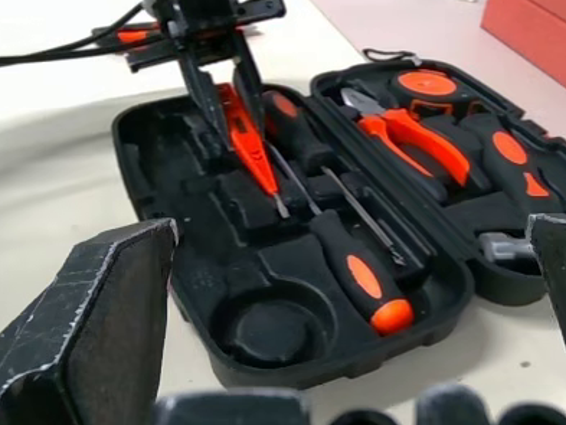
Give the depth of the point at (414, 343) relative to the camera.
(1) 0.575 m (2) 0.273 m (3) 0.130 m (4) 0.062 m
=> 2
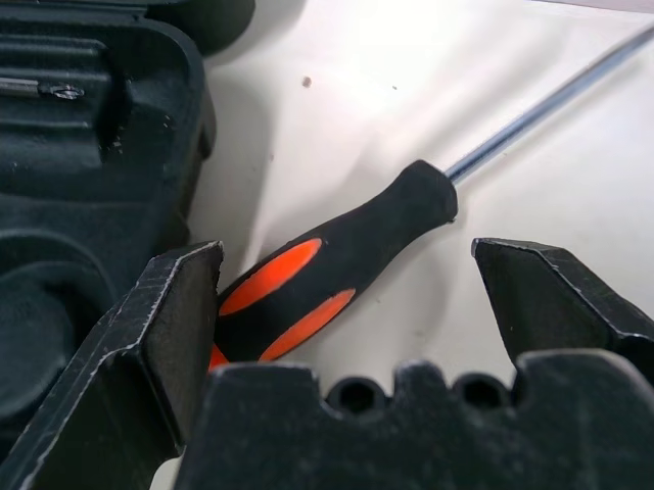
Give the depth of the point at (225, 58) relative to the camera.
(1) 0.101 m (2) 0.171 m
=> 2
